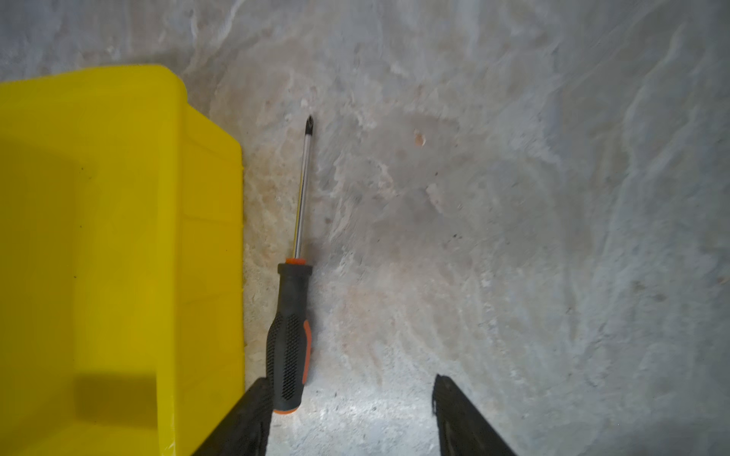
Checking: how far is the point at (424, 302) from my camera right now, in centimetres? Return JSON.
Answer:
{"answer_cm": 18.1}
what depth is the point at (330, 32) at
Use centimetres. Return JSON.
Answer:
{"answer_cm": 19.8}
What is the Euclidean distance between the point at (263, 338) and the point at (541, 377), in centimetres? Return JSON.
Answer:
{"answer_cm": 19.9}
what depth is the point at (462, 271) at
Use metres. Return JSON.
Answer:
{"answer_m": 0.177}
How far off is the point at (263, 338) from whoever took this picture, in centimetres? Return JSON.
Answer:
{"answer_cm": 20.2}
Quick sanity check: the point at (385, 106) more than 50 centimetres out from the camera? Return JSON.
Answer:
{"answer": false}
